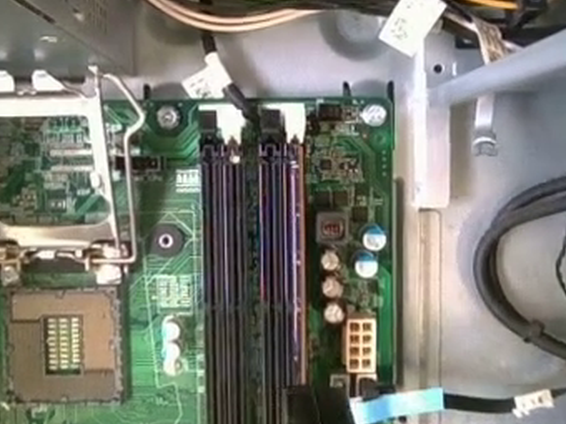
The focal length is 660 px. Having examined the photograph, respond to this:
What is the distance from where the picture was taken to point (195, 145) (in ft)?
0.754

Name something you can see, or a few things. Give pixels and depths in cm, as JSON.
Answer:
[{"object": "open processor socket", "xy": [62, 336], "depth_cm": 23.2}, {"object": "ram", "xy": [273, 265], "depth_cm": 22.8}]

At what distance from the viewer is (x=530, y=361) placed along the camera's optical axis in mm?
254

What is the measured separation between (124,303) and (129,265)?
0.014 metres

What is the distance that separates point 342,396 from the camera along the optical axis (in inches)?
6.21

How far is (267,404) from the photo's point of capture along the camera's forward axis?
23.2 centimetres

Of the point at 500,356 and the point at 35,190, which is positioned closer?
the point at 35,190

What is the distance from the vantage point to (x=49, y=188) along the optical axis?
0.751ft

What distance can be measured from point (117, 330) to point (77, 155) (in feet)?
0.206

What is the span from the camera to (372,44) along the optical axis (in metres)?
0.240

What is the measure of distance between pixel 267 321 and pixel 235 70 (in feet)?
0.296

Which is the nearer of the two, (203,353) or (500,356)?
(203,353)

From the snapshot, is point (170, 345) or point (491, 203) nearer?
point (170, 345)

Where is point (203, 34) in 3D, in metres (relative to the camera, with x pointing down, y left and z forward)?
(-0.062, 0.028, 0.228)

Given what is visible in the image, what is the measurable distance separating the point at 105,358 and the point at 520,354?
0.510 ft

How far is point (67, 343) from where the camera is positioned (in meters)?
0.233

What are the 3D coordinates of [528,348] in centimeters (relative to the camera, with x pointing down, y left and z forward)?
(5.2, -9.4, 25.3)

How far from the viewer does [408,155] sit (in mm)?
241
